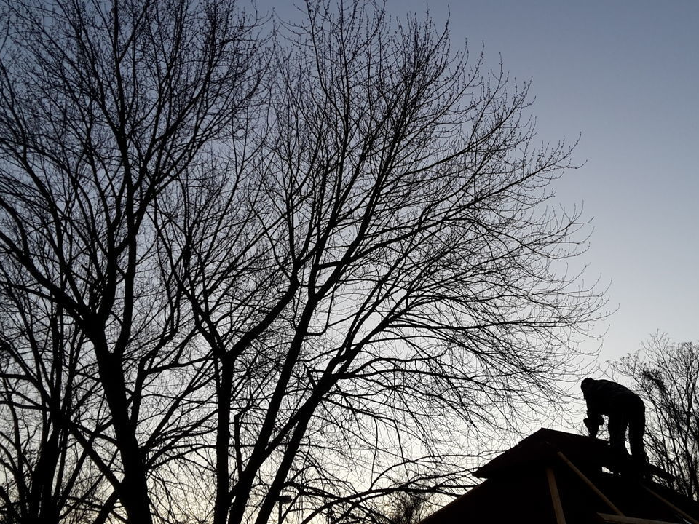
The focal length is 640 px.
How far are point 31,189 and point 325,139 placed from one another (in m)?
3.92

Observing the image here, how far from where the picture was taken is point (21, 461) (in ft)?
27.7

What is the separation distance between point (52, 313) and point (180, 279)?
85.2 inches

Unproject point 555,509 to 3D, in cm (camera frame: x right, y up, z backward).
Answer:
(230, -277, -700)

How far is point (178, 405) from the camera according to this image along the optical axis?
28.6ft

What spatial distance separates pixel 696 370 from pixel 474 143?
23.5m

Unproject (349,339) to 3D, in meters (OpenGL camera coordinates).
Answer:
(0.01, -1.10, -9.07)

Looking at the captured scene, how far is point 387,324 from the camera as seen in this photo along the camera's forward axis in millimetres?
9226

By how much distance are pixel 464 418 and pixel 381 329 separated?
1724mm

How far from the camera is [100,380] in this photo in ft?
27.4

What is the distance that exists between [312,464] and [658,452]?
24.2 meters

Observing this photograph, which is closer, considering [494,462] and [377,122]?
[494,462]

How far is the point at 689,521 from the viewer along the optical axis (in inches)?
307

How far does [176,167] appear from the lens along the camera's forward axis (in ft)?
28.5

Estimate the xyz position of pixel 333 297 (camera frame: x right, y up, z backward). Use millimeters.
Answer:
(-224, -516, -9313)

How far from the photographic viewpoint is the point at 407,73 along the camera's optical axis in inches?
370

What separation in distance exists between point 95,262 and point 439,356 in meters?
4.67

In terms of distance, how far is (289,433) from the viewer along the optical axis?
8647mm

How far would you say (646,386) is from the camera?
2835cm
